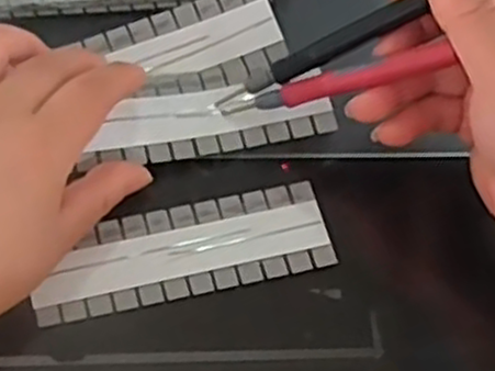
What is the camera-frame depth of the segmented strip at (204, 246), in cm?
33.7
